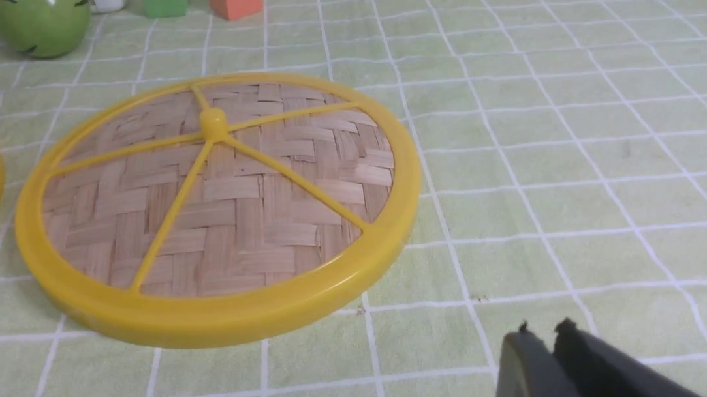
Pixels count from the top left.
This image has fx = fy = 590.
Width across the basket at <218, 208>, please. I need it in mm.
211

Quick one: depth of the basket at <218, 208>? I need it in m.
0.298

